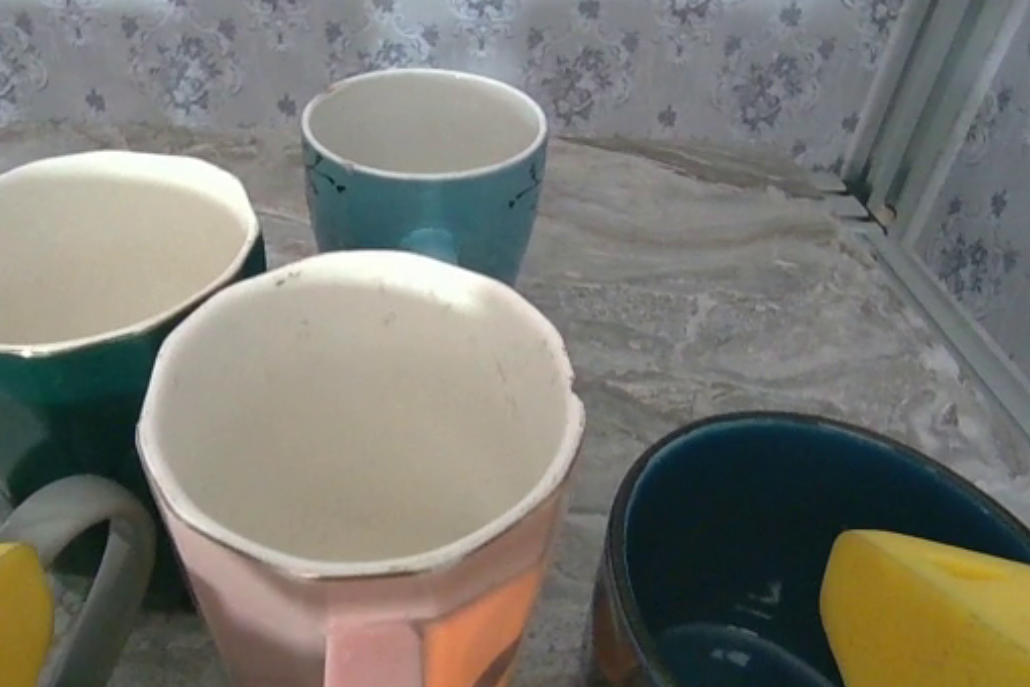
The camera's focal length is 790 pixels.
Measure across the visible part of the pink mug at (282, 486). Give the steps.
True span ~ 7.4 cm
Endpoints: (138, 445), (545, 561)
Span in pixels = sqrt((545 - 138)**2 + (561 - 445)**2) = 423 px
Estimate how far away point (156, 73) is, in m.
0.47
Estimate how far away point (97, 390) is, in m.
0.16
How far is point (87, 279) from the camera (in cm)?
20.8
